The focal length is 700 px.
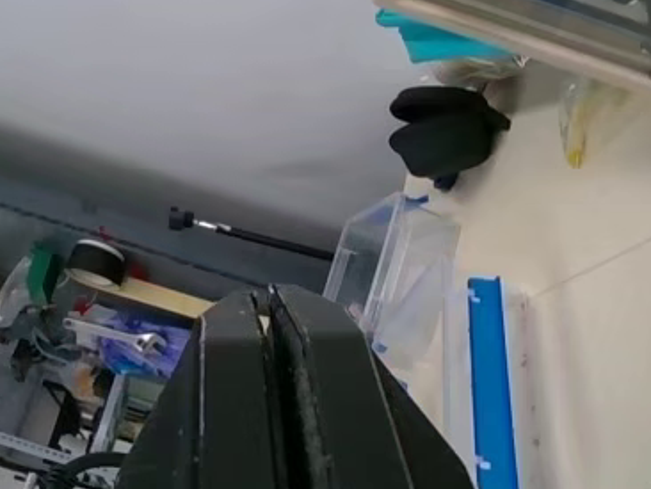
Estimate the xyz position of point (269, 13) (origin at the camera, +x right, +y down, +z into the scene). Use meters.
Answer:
(-0.070, -0.286, 0.870)

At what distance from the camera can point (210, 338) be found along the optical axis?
0.076m

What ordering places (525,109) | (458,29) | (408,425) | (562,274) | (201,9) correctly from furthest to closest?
(201,9)
(525,109)
(562,274)
(458,29)
(408,425)

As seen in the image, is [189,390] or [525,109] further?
[525,109]

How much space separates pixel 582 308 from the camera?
44.9 centimetres

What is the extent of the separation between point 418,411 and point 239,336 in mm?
20

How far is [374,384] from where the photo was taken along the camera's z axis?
0.235 feet

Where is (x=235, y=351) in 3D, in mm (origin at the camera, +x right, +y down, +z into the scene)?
(-10, 11, 74)

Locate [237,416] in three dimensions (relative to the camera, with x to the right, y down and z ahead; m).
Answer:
(-0.008, 0.016, 0.065)

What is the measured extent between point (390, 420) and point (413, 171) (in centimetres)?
60.5

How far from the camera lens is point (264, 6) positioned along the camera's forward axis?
0.860 metres

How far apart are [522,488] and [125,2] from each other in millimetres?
738

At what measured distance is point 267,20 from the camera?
0.879 meters

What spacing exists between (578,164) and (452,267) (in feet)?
0.606

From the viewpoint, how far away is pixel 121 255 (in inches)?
45.20

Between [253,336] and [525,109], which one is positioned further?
[525,109]

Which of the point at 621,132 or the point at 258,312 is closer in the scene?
the point at 258,312

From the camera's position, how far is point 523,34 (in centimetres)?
32.4

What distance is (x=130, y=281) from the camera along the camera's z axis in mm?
1193

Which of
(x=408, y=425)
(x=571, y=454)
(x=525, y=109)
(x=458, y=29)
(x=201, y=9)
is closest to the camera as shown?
(x=408, y=425)

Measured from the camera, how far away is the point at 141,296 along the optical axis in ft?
3.924

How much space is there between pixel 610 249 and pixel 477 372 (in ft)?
0.359
